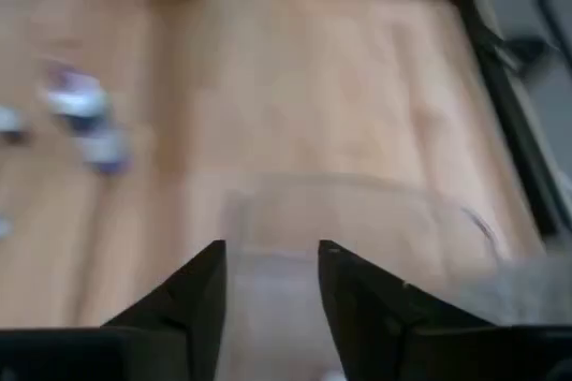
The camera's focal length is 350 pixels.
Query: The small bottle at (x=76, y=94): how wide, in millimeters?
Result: Approx. 34 mm.
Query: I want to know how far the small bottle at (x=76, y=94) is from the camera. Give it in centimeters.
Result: Approx. 23 cm.
